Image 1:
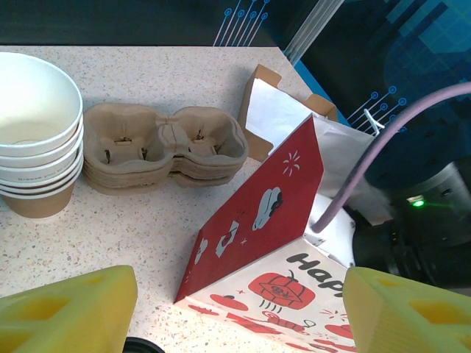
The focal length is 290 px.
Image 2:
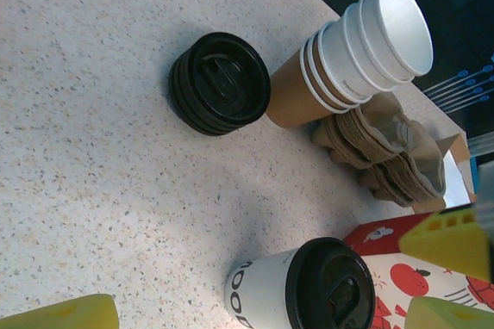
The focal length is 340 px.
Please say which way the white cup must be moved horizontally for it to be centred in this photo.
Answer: Left
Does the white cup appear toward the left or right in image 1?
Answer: Left
